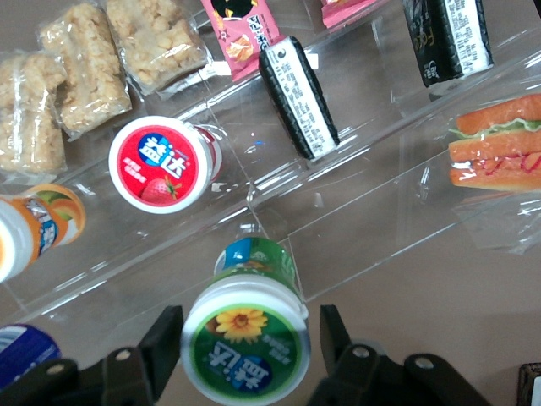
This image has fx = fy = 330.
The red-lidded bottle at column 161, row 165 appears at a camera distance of 7.1 in.
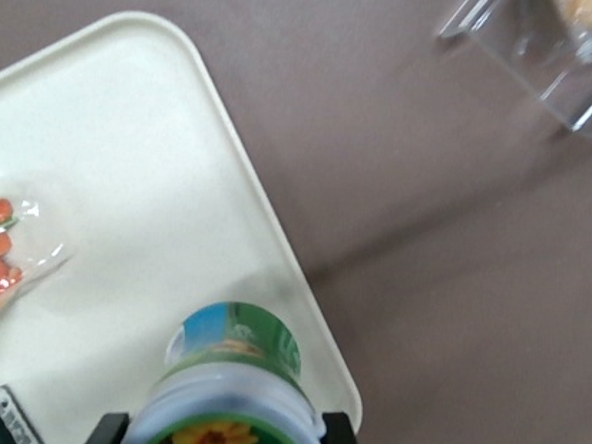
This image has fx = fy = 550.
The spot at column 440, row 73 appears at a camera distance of 11.4 in.
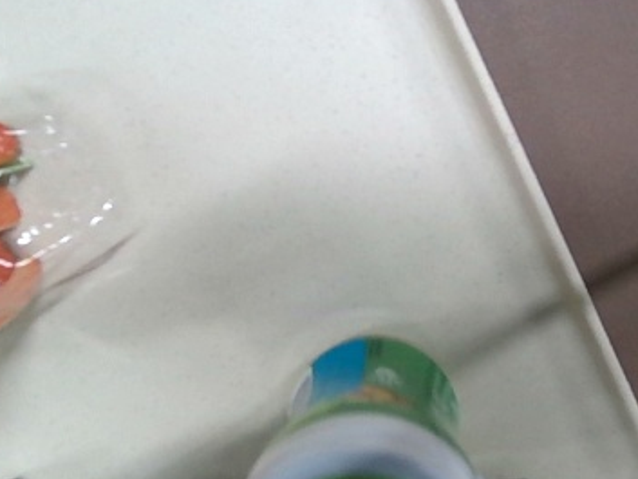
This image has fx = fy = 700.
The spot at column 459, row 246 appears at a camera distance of 8.0 in.
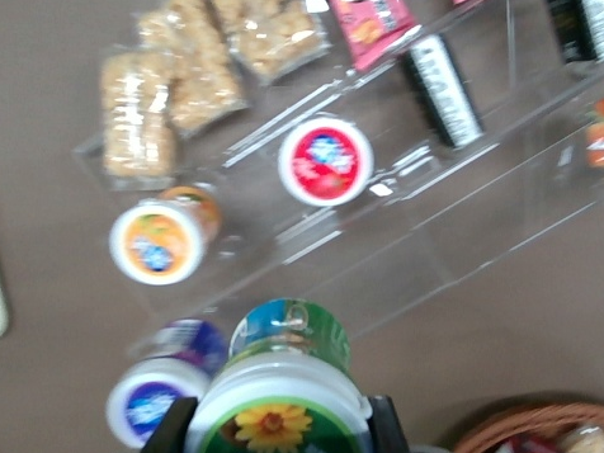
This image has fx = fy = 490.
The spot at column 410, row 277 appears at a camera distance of 19.6 in.
